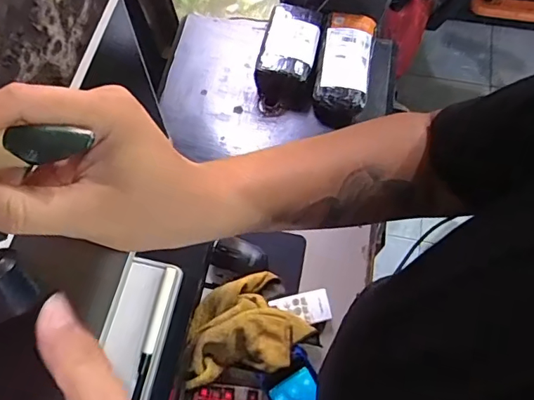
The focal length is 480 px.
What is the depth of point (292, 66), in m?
1.03
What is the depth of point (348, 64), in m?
1.03
